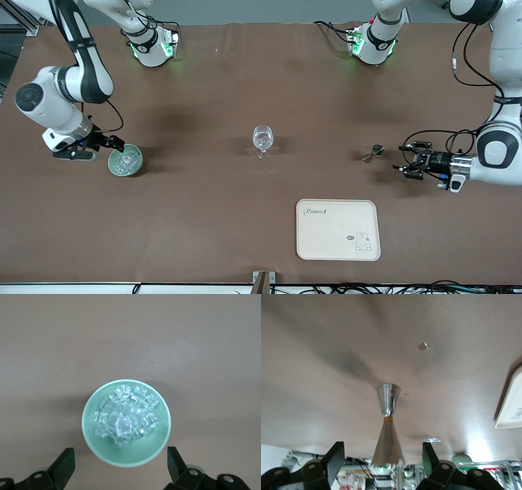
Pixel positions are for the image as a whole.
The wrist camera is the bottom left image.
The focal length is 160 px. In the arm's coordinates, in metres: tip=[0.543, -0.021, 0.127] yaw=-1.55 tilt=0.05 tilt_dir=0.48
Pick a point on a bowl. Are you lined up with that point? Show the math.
Bowl: pixel (122, 455)
Where the gripper would land: (125, 424)
Error right in the picture: about -0.005 m
Error up in the picture: about -0.050 m
Picture right, in the arm's axes = (cos(yaw), sin(yaw)) = (cos(-1.55), sin(-1.55)) = (0.021, -1.000)
Picture up, in the arm's axes = (-sin(yaw), cos(yaw)) = (1.000, 0.021)
Move = error right * picture right + error up * picture up = -0.005 * (0.021, -1.000) + (-0.050) * (1.000, 0.021) = (-0.050, 0.004) m
Target = tip + move = (0.543, -0.021) + (-0.050, 0.004) = (0.493, -0.017) m
Length of the move = sqrt((-0.050)^2 + 0.004^2) = 0.050 m
Lined up (within 0.02 m)? 0.050 >= 0.02, so no
